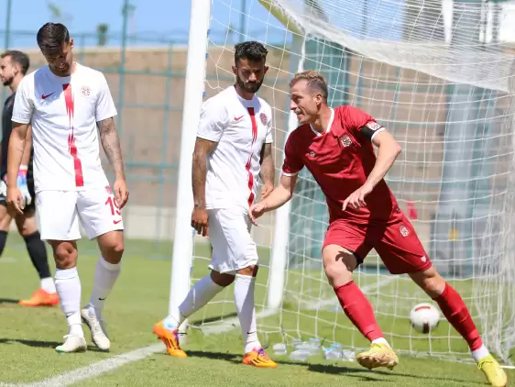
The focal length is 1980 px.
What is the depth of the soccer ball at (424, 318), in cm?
1569.5
